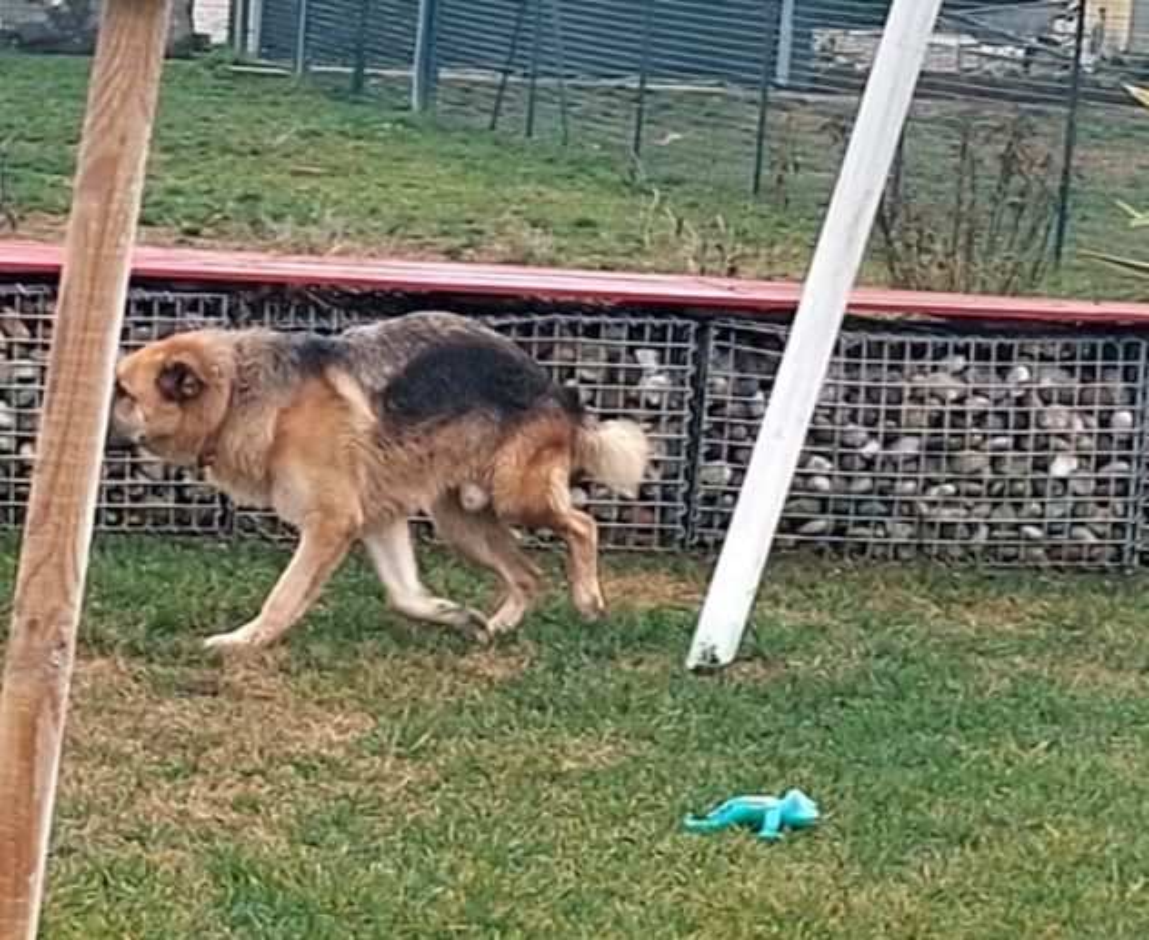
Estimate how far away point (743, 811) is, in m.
5.039
